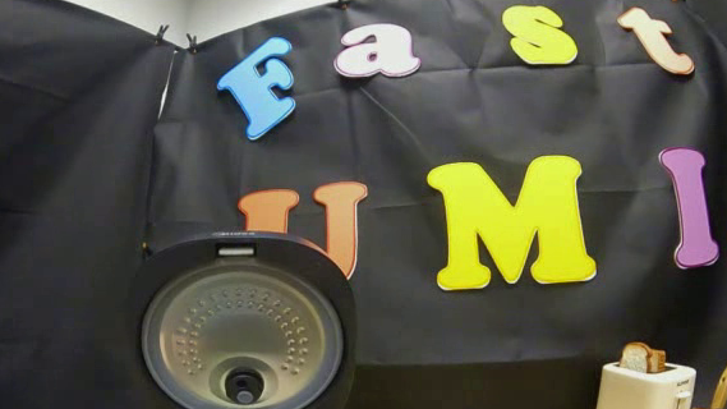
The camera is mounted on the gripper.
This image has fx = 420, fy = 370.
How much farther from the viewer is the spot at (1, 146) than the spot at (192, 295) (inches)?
~12.5 inches
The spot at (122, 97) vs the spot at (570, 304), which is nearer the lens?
the spot at (570, 304)
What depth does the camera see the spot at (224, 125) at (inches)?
~42.3 inches
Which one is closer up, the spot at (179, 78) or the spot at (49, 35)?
the spot at (49, 35)
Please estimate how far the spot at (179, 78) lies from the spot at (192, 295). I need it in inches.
~44.3 inches
